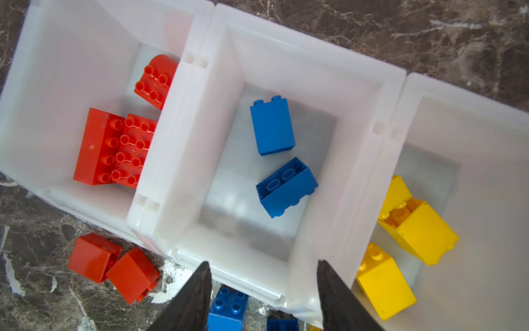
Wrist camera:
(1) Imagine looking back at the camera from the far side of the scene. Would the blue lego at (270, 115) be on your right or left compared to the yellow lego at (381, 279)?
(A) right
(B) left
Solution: (A) right
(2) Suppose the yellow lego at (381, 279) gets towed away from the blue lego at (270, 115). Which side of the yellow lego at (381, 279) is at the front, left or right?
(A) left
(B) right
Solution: (B) right
